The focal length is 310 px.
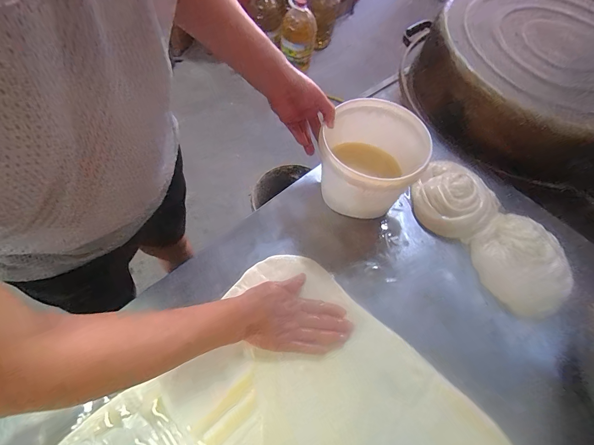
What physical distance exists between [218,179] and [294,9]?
104.2cm

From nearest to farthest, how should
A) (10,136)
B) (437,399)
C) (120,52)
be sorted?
(10,136) < (120,52) < (437,399)

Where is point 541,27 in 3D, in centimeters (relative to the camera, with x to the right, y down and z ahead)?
(61.3, -49.1, 78.1)

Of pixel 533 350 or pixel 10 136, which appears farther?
pixel 533 350

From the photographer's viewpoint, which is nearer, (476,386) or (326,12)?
(476,386)

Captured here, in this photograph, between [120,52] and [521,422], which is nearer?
[120,52]

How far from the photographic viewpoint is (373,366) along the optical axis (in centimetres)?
49.4

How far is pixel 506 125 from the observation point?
66.8 cm

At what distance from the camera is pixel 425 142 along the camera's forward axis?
0.537m

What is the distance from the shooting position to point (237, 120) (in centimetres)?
175.4

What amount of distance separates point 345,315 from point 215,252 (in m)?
0.262

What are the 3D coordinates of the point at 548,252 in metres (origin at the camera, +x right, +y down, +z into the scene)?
(0.457, 0.054, 0.565)

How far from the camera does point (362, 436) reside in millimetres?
449

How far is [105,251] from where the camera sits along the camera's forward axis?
60.0cm

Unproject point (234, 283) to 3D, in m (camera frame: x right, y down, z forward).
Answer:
(-0.109, 0.107, 0.545)

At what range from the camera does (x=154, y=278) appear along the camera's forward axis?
1369 mm

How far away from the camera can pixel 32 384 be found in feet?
0.823

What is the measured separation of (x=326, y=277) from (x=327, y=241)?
0.082 m

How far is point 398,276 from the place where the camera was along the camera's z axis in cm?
58.2

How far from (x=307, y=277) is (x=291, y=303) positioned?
0.190 ft

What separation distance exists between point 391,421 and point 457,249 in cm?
33.2

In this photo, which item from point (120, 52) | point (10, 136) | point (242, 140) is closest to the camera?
point (10, 136)

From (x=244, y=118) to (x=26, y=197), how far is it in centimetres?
159.4
